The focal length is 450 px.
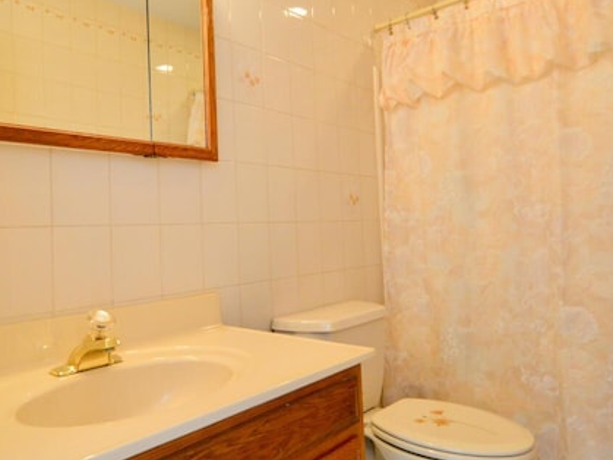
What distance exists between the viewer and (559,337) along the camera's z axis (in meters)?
1.37

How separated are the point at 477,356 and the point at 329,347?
88 centimetres

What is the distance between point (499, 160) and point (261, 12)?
93cm

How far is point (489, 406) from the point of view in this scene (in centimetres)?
153

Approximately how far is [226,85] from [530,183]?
3.40 ft

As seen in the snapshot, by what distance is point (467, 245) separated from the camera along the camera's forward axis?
161 centimetres

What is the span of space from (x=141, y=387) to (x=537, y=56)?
1499 mm

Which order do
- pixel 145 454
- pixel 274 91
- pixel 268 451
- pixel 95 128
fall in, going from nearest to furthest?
pixel 145 454 < pixel 268 451 < pixel 95 128 < pixel 274 91

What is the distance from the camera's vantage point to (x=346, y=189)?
1.76m

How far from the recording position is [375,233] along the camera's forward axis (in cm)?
189

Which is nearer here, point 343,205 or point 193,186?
point 193,186

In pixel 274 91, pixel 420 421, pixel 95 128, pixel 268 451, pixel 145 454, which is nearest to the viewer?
pixel 145 454

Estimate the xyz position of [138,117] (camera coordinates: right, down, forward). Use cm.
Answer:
(-40, -27, 114)

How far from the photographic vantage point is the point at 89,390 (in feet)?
2.84

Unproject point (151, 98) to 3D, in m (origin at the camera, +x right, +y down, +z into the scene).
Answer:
(-0.38, -0.32, 1.17)

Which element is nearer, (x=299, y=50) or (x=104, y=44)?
(x=104, y=44)

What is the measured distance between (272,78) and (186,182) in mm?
490

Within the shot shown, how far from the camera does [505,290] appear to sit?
1.52m

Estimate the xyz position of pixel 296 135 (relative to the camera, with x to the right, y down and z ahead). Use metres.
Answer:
(-0.03, -0.32, 1.56)

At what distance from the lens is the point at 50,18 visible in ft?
3.43

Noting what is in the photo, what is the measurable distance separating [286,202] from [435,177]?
601mm

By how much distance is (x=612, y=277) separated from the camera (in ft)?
4.24

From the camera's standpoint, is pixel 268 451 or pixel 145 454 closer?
pixel 145 454
